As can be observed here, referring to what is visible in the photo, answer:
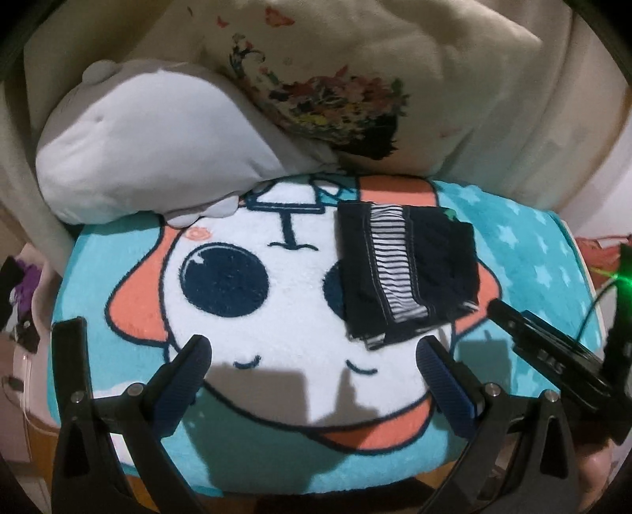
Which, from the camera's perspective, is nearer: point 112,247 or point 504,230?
point 112,247

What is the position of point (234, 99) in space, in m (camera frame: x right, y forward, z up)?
(-0.088, 0.212, 0.182)

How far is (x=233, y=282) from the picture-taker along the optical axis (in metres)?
0.254

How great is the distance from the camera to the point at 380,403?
203 mm

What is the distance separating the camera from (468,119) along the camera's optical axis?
222mm

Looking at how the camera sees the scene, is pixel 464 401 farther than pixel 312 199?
No

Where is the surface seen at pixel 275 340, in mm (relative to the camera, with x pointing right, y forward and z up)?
(-37, 227, -74)

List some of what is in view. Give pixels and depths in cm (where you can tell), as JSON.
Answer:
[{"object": "white plush toy", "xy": [138, 150], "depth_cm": 18.6}, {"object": "folded navy pants", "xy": [407, 273], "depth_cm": 23.7}, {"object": "cartoon fleece blanket", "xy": [533, 245]}, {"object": "floral pillow", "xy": [356, 79], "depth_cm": 18.2}]

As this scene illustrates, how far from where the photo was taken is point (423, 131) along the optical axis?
0.244 metres

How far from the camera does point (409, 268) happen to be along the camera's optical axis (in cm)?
23.8

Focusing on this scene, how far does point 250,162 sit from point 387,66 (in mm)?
189

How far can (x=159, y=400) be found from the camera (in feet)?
0.199

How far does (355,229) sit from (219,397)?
0.222 m

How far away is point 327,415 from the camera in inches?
7.71

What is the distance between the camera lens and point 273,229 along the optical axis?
293 millimetres

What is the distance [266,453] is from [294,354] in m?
0.105

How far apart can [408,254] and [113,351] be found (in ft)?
1.137

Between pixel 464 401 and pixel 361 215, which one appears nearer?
pixel 464 401
